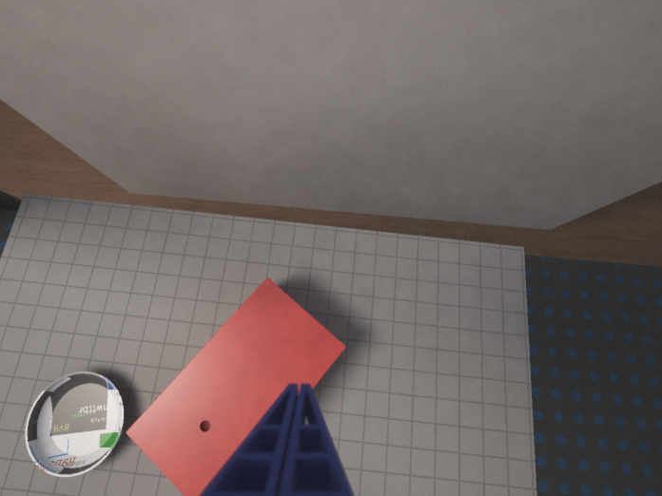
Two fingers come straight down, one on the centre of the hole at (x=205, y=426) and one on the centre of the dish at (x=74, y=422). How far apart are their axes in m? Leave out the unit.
0.129
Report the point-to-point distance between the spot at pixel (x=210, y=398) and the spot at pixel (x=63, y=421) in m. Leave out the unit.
0.161
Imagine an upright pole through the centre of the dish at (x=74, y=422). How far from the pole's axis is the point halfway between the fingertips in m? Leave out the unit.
0.221
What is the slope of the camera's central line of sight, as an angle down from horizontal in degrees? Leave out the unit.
76
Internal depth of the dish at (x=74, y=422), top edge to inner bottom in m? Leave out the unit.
0.013
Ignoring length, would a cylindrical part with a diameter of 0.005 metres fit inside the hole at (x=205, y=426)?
yes
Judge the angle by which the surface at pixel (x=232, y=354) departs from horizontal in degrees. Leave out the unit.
0
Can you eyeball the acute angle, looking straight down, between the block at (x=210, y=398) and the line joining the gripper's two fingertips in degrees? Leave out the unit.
49
